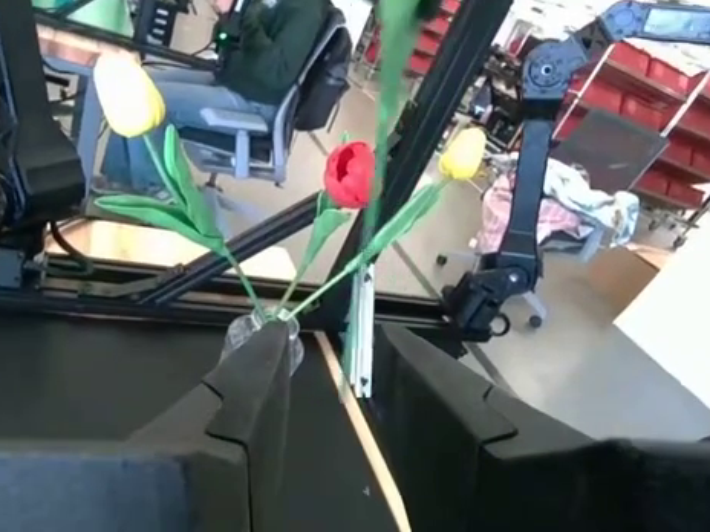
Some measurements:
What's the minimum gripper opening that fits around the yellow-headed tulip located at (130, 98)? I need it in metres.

roughly 0.032 metres

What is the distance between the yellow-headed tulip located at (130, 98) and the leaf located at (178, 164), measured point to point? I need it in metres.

Around 0.047 metres, point to point.

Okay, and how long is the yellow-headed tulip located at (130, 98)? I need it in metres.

It comes to about 0.047 metres.

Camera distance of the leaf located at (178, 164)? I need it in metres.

Roughly 0.304 metres.

